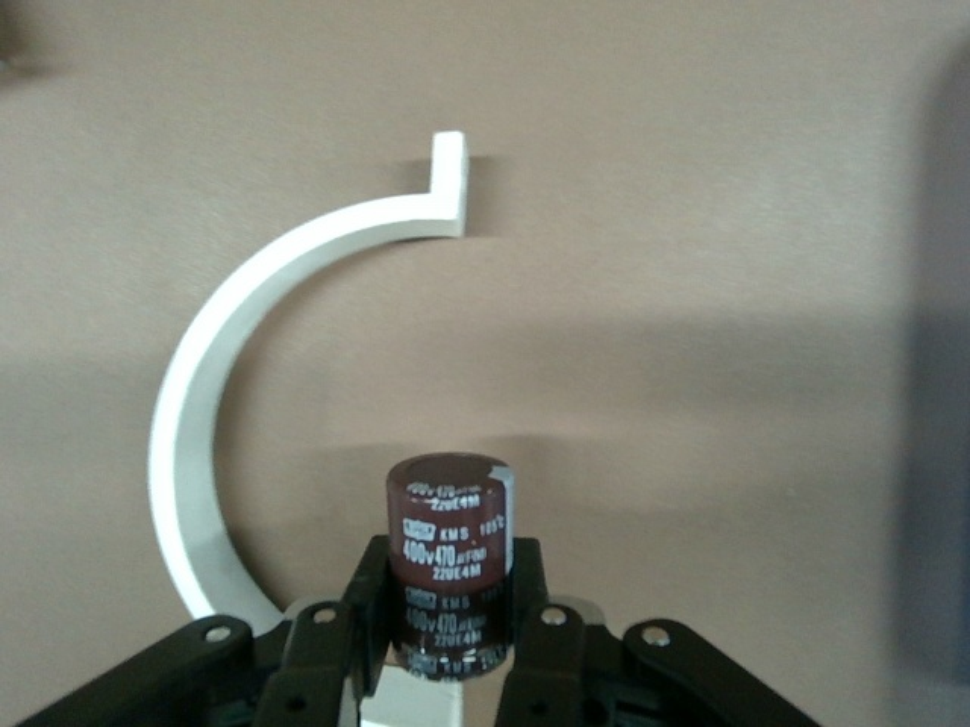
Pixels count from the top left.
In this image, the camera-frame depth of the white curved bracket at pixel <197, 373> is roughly 0.169 m.
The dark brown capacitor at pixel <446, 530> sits 0.127 m from the camera.
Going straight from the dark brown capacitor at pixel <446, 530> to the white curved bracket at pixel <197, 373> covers 0.093 m.
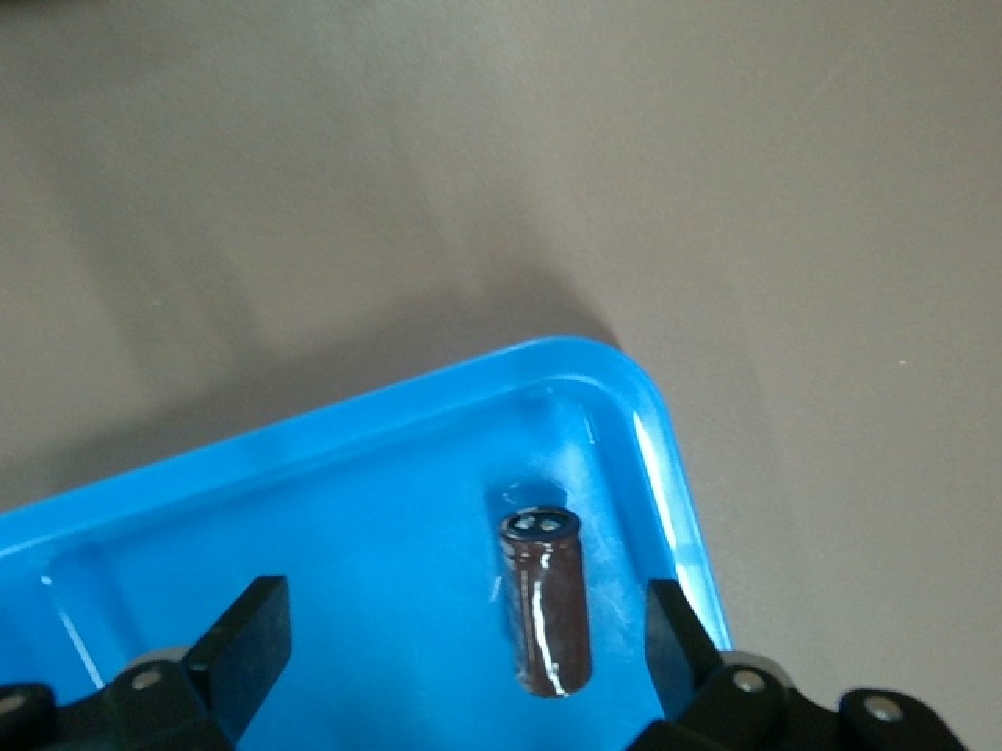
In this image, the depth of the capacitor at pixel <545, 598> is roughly 0.210 m.
